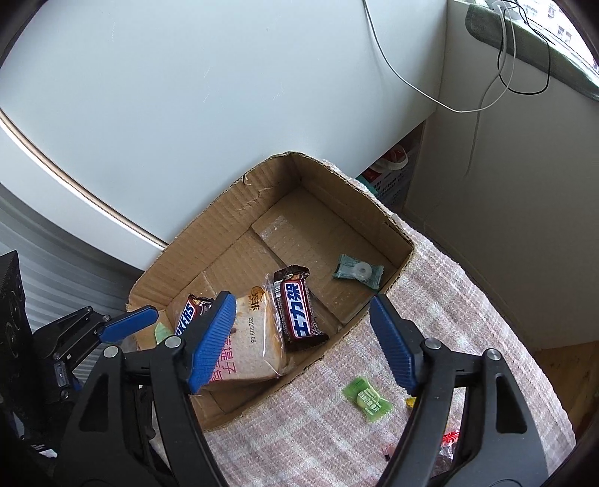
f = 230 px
[INFO] nearer item, the surface at (295, 159) vs the surface at (498, 229): The surface at (295, 159)
[INFO] lens-to-surface at (436, 137) distance: 0.512 metres
[INFO] the surface at (225, 381) depth (from camera): 0.171 metres
[INFO] the surface at (331, 132) depth from viewpoint: 0.295 metres
[INFO] farther from viewpoint the surface at (105, 236) vs the surface at (419, 364): The surface at (105, 236)
[INFO] 3D distance between the surface at (295, 159) and the surface at (419, 364): 0.218 metres
[INFO] dist the surface at (331, 132) to the surface at (105, 236): 0.303 metres
[INFO] d(the surface at (225, 381), the surface at (436, 137)): 0.688 metres
